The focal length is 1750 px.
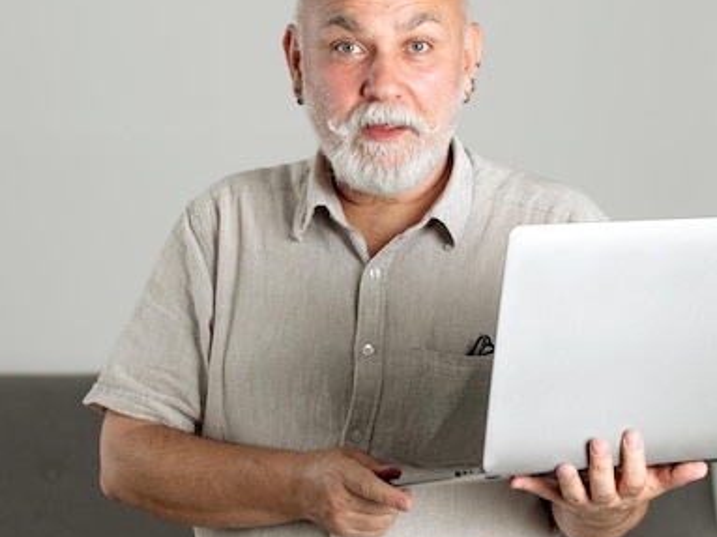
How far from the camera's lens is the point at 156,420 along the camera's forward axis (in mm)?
1744

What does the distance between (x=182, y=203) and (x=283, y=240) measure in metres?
2.31

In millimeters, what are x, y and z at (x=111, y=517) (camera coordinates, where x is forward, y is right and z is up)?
(3852, -544, -548)

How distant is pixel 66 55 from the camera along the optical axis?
13.2ft

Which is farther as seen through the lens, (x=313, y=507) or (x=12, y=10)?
(x=12, y=10)

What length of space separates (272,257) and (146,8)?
2350 millimetres

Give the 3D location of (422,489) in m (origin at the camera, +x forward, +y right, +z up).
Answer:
(1.70, 0.06, -0.22)

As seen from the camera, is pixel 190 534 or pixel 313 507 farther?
pixel 190 534

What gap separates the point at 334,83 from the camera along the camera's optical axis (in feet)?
5.57

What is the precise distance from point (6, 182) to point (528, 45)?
1241mm

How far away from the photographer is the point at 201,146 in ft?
13.3

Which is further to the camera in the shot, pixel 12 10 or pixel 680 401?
pixel 12 10

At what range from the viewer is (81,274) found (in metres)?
4.07

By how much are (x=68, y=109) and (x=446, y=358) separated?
2469mm

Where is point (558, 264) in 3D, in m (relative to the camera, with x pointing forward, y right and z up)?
(1.43, 0.16, 0.00)

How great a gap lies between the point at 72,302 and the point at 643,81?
4.64ft

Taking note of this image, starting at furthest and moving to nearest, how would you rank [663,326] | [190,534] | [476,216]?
[190,534]
[476,216]
[663,326]

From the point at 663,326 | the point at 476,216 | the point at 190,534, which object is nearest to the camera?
the point at 663,326

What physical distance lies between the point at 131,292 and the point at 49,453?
0.43 metres

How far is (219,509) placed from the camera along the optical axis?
168cm

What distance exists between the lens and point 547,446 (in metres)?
1.48

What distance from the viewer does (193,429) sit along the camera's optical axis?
1.78 metres

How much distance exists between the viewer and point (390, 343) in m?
1.74
